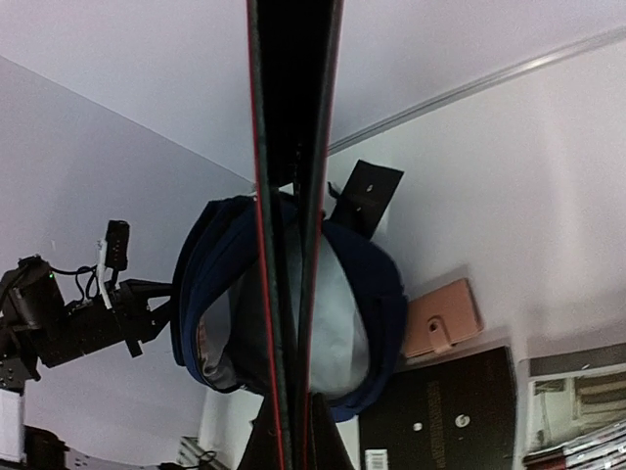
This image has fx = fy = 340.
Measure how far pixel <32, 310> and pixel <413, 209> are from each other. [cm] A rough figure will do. 52
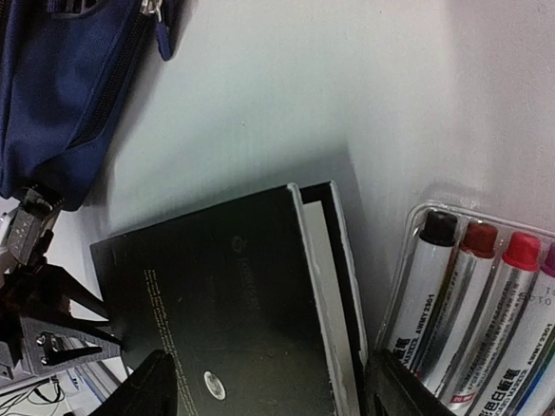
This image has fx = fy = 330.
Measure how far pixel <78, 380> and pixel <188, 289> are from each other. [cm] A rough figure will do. 48
